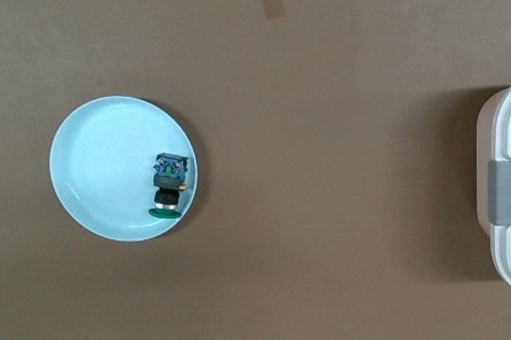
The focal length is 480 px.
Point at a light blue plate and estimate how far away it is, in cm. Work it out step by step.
Position in the image: (98, 161)
Endpoints: (49, 168), (198, 168)
Size in the image = 198 - 49 = 149 px
Actual size: about 18.8 cm
Depth = focal length * actual size / size in the image = 480 * 18.8 / 149 = 60.6 cm
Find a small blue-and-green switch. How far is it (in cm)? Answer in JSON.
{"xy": [172, 183], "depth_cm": 58.7}
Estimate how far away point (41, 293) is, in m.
0.652
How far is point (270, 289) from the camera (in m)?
0.650
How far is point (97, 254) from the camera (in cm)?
64.0
